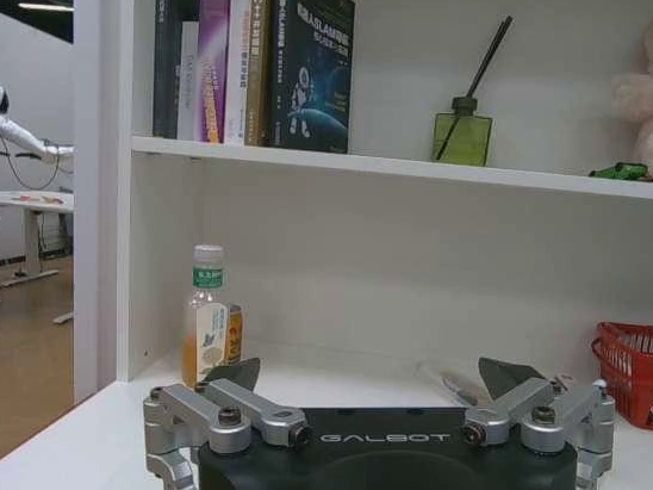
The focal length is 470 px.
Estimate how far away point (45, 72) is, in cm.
431.0
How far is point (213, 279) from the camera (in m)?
0.637
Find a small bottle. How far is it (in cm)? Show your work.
Location: (470, 138)
Edge pixels: (435, 127), (490, 133)
Size in the image = √((490 − 435)² + (133 − 127)²) = 55 px
True size ≈ 8.4 cm
Distance from the camera = focal length × true size / size in the image = 470 × 8.4 / 55 = 71.8 cm
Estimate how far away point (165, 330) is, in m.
0.737
